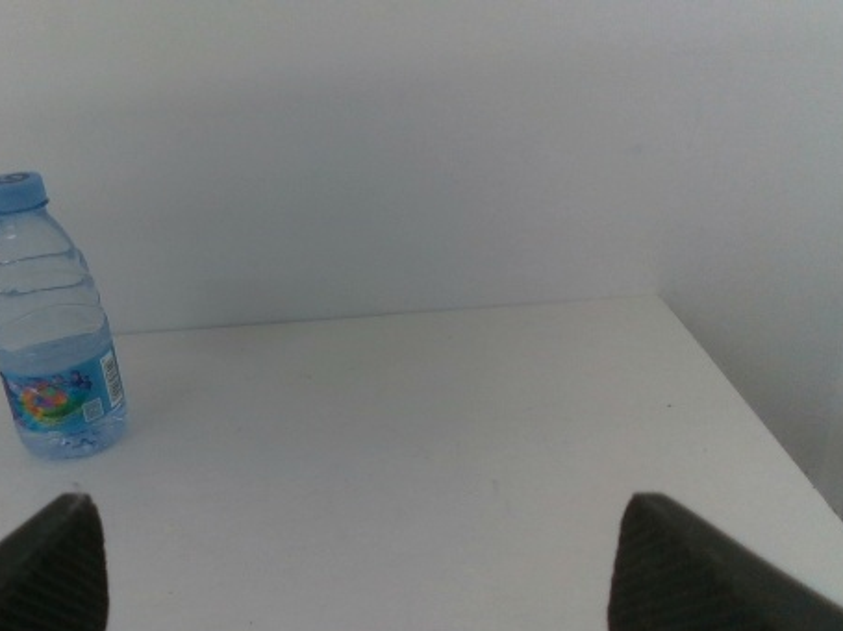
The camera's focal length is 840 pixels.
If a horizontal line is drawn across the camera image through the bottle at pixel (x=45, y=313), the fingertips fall below it.
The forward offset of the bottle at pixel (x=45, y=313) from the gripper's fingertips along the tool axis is 14 inches.
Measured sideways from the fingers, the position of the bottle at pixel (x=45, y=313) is 6 inches left.
